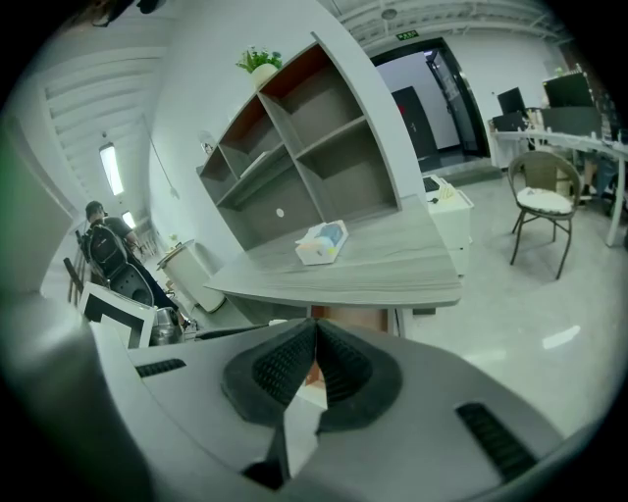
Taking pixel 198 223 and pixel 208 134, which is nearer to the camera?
pixel 208 134

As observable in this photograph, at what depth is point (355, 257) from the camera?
289mm

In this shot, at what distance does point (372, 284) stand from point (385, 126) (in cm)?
47.1

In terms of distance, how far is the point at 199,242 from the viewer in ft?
4.987

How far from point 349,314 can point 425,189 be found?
0.987 meters

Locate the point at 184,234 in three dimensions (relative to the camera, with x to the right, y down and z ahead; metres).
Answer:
(-1.856, -0.194, 1.673)

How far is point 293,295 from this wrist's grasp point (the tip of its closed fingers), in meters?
0.176

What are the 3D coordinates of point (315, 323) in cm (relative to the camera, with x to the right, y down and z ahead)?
(-0.1, 5.5, 10.1)

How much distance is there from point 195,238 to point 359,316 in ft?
6.657

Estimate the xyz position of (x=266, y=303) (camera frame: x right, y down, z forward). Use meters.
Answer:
(-0.314, 0.344, 0.865)

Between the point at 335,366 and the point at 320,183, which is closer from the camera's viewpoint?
the point at 335,366

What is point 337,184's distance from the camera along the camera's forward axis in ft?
1.734

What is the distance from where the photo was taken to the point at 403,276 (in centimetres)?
19.1

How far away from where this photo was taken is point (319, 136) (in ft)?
1.464

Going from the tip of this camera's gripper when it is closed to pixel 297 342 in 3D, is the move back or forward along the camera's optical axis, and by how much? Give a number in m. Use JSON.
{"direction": "back", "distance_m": 0.023}

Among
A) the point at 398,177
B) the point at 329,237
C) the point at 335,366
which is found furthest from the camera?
the point at 398,177

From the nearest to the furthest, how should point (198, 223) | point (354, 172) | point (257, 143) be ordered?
point (354, 172)
point (257, 143)
point (198, 223)

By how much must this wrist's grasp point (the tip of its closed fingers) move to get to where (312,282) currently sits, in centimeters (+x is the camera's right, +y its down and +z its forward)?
(-0.1, 1.4, 17.6)

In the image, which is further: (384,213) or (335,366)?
(384,213)

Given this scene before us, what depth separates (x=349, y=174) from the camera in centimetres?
48.7

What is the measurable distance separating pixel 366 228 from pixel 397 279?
8.32 inches

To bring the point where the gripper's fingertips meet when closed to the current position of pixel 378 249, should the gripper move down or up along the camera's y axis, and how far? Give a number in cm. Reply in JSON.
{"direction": "up", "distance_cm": 5.1}

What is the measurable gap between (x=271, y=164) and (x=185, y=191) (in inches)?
46.61

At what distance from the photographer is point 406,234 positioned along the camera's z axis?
0.888ft

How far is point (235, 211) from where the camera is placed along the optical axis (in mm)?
818

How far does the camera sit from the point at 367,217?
1.460ft

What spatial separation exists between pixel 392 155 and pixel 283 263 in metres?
0.485
